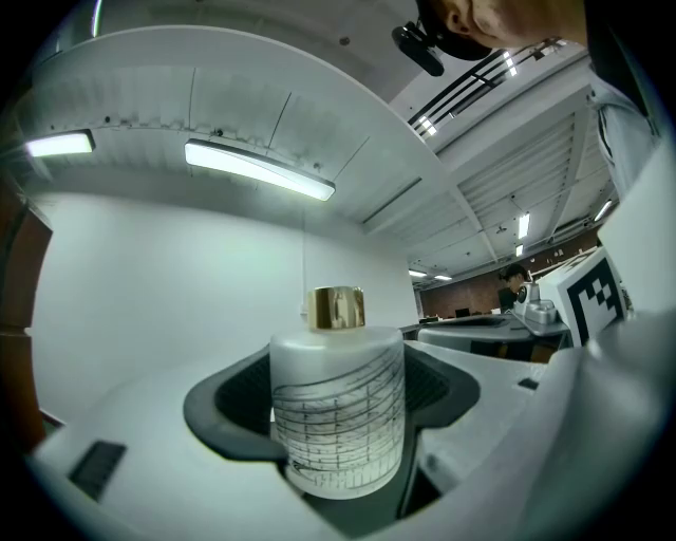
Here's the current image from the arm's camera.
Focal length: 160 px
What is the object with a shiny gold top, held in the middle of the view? A frosted bottle
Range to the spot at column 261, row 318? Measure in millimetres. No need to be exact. Relative to the camera, the spot at column 261, row 318 sits at a depth of 1159 mm.
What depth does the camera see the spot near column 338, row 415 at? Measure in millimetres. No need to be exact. The distance between the camera and the spot near column 338, row 415 comes out to 61 mm.
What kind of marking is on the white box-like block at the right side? A black-and-white square fiducial marker
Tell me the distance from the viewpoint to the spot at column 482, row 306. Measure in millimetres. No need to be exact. Along the camera's viewing axis, the spot at column 482, row 306 is 4743 mm out.
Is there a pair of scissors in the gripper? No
